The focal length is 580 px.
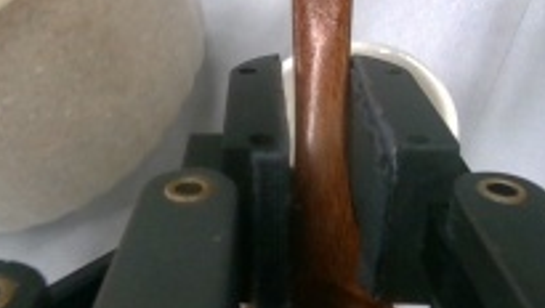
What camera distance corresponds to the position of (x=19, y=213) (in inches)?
8.41

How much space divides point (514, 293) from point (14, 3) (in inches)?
5.27

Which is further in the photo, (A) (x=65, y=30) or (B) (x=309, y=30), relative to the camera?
(A) (x=65, y=30)

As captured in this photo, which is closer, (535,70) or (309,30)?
(309,30)

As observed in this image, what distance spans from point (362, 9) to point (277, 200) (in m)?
0.210

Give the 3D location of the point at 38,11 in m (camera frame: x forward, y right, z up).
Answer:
(0.152, -0.062, 0.037)

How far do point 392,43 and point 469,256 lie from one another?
205 millimetres

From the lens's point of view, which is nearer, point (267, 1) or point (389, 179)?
point (389, 179)

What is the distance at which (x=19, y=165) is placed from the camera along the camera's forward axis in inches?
7.44

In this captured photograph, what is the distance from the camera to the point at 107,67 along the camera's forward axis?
7.32 inches

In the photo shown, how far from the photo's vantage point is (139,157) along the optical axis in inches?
9.08

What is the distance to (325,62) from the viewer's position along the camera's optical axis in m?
0.099

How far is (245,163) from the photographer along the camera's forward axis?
0.088 metres

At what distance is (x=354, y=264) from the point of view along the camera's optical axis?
0.099 meters

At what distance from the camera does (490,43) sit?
0.843 ft

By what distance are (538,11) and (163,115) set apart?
17.4 cm

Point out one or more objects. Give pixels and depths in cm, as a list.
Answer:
- spoon (323,41): 9.9 cm

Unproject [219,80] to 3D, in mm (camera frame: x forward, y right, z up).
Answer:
(271, -25, 34)
